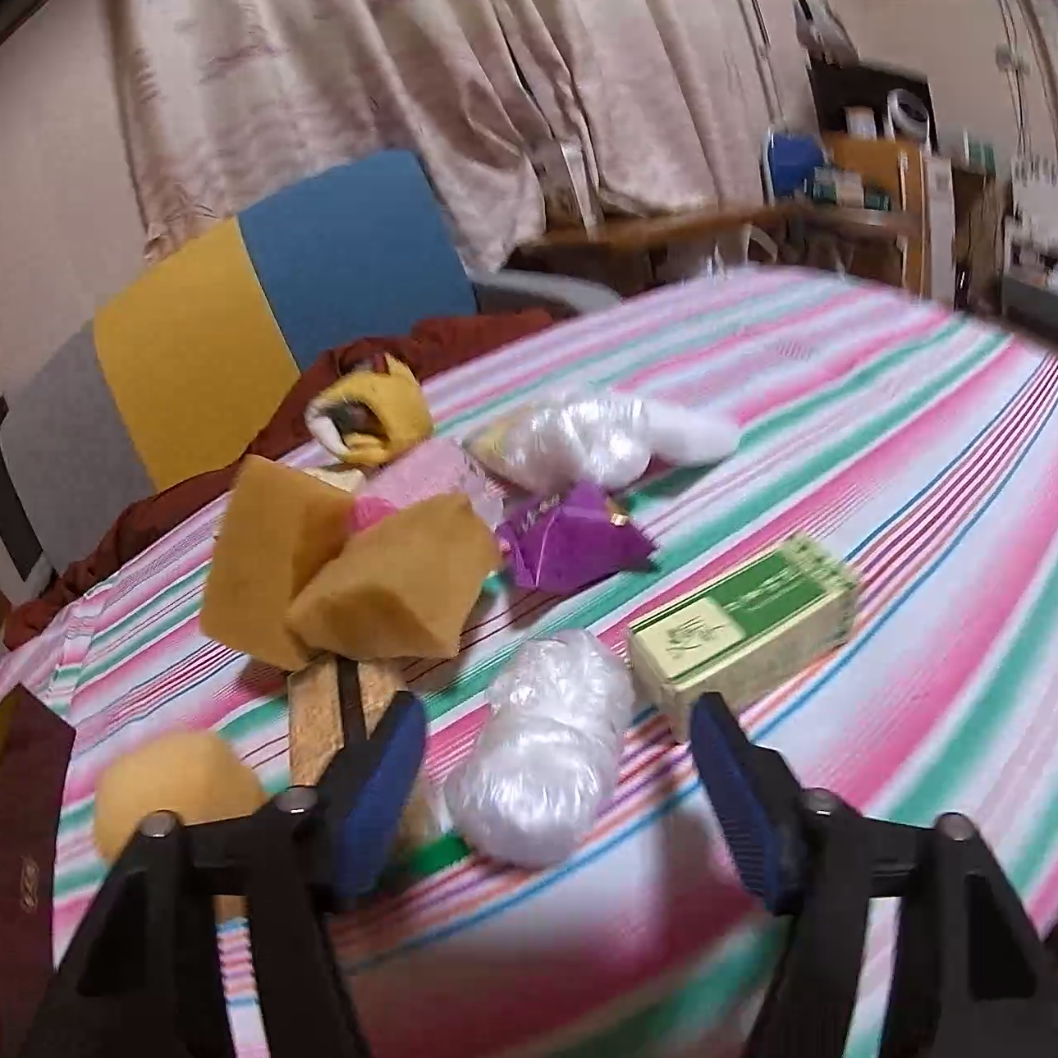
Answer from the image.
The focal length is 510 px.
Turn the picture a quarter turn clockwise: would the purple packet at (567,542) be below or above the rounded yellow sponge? below
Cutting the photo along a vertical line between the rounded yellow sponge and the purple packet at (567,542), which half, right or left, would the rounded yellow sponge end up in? left
